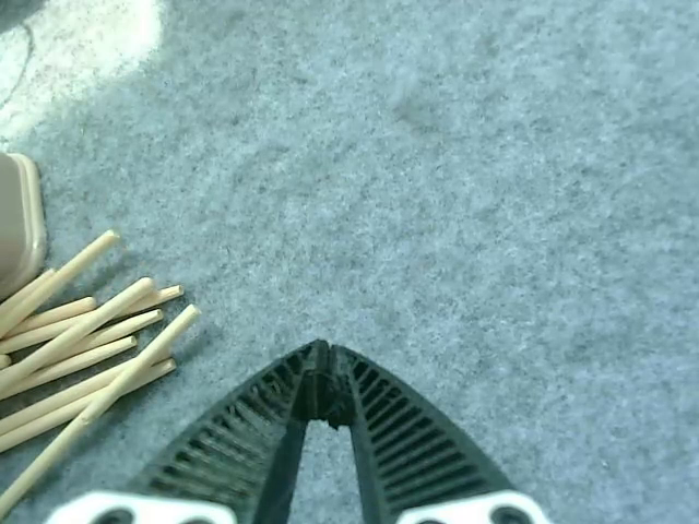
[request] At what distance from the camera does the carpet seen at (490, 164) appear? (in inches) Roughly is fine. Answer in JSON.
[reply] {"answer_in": 7}
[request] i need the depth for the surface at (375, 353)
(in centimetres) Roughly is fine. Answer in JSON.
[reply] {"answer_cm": 16}
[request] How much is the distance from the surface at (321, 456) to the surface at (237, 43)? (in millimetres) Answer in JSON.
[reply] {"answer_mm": 182}
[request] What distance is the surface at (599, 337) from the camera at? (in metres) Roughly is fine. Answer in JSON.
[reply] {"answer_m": 0.15}
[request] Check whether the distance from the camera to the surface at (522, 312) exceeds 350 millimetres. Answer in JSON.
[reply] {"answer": false}
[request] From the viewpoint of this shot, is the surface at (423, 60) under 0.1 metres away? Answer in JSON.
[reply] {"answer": false}
